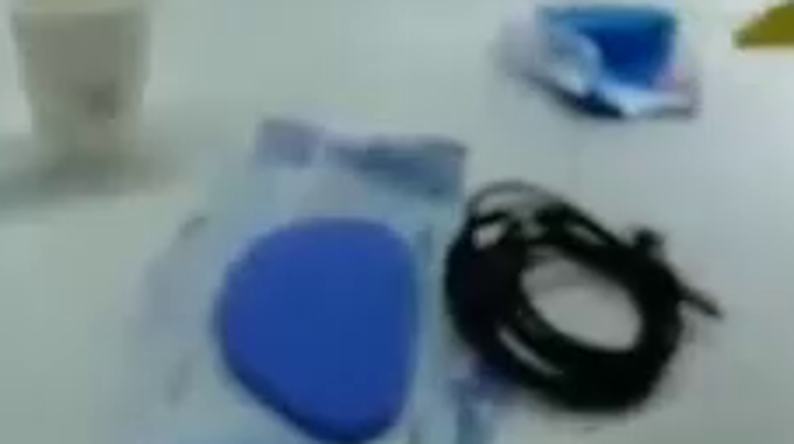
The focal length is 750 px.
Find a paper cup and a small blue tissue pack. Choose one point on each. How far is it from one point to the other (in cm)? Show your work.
Paper cup: at (82, 15), depth ≈ 28.7 cm
Small blue tissue pack: at (306, 410), depth ≈ 24.3 cm
Offset in the image plane ≈ 18.5 cm
Depth offset = 28.7 − 24.3 = 4.4 cm
Total distance = √(offset in the image plane² + depth offset²) = √(18.5² + 4.4²) = 19.0 cm
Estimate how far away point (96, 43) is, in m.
0.30
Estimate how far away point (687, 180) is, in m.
0.41
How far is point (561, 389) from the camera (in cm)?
26.9
